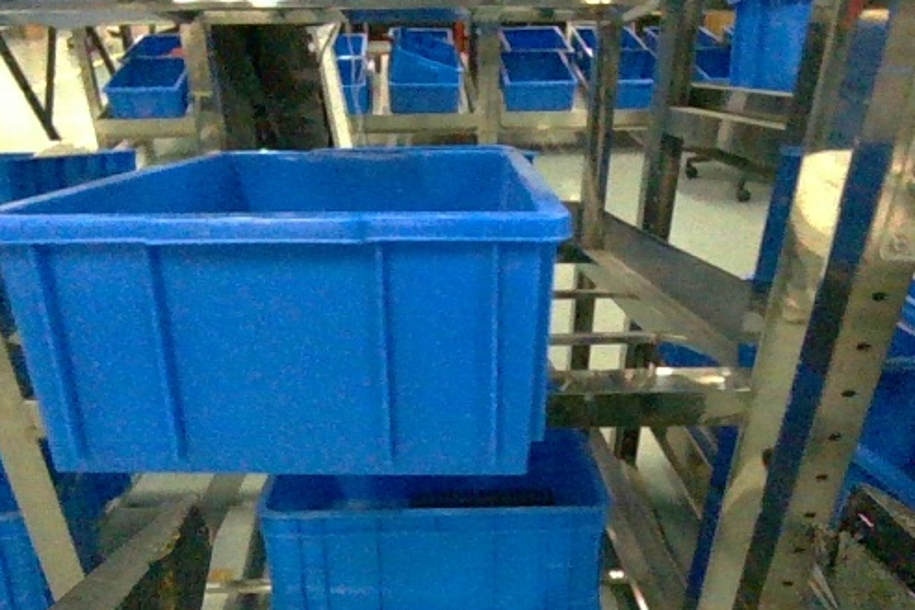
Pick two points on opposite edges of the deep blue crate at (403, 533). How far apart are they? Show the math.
True span ≈ 39.1 cm
Edge pixels: (267, 540), (604, 524)
Span in pixels = √((604 − 267)² + (540 − 524)²) = 337 px
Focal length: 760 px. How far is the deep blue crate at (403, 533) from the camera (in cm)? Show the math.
Depth = focal length × true span / span in pixels = 760 × 39.1 / 337 = 88.2 cm
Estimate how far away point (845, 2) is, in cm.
50.3
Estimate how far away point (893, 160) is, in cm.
57.2
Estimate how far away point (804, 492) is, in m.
0.748
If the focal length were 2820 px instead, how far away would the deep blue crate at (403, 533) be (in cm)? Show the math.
Depth = focal length × true span / span in pixels = 2820 × 39.1 / 337 = 327.2 cm
